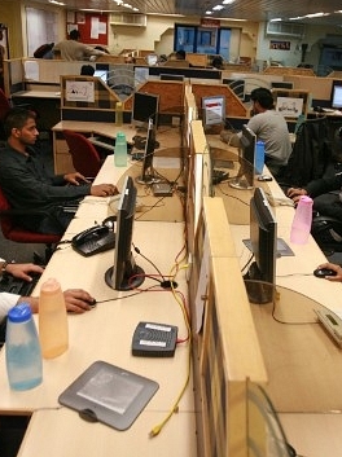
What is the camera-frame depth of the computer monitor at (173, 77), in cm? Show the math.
Opposite edges: (159, 76), (184, 78)
Real size parallel to the image plane ≈ 35.4 cm
Size in pixels = √((184 - 159)² + (78 - 76)²) = 25 px
Focal length ≈ 450 px
Depth = focal length · real size / size in pixels = 450 · 35.4 / 25 = 637.2 cm
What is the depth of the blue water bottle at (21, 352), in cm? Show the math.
Opposite edges: (17, 303), (28, 390)
Real size parallel to the image plane ≈ 25.0 cm
Size in pixels = √((28 - 17)² + (390 - 303)²) = 88 px
Depth = focal length · real size / size in pixels = 450 · 25.0 / 88 = 127.8 cm
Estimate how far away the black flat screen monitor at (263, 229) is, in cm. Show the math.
Opposite edges: (260, 188), (258, 280)
Real size parallel to the image plane ≈ 31.4 cm
Size in pixels = √((260 - 258)² + (280 - 188)²) = 92 px
Depth = focal length · real size / size in pixels = 450 · 31.4 / 92 = 153.6 cm
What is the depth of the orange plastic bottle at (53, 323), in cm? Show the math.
Opposite edges: (50, 278), (55, 358)
Real size parallel to the image plane ≈ 25.3 cm
Size in pixels = √((55 - 50)² + (358 - 278)²) = 80 px
Depth = focal length · real size / size in pixels = 450 · 25.3 / 80 = 142.3 cm
